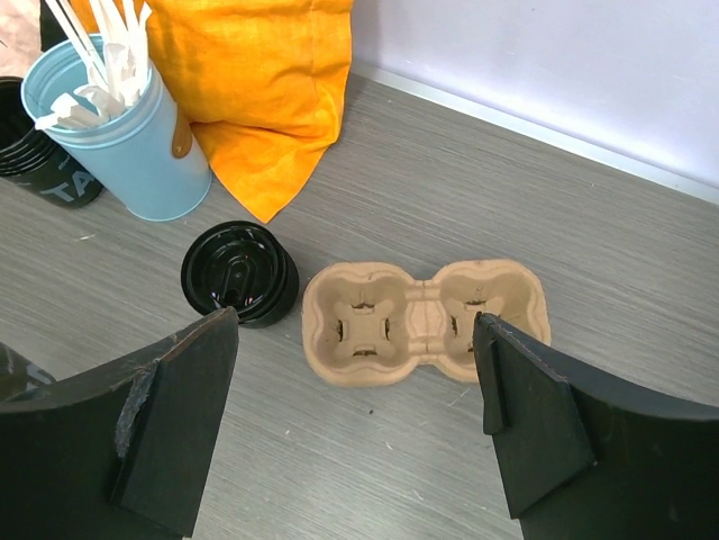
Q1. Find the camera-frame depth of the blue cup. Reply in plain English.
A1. 15.6 in or so.

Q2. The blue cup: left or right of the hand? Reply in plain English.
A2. The blue cup? left.

